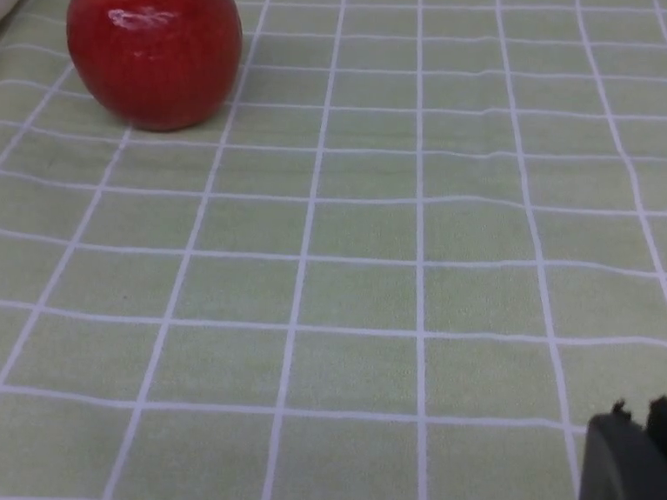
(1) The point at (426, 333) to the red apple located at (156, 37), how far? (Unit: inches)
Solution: 7.0 in
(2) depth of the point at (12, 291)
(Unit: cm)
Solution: 30.5 cm
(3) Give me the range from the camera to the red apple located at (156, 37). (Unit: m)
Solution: 0.351 m
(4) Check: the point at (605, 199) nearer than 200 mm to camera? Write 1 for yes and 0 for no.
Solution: 0
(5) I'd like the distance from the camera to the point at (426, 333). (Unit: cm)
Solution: 28.9 cm
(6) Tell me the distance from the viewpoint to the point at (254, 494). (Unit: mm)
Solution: 239 mm
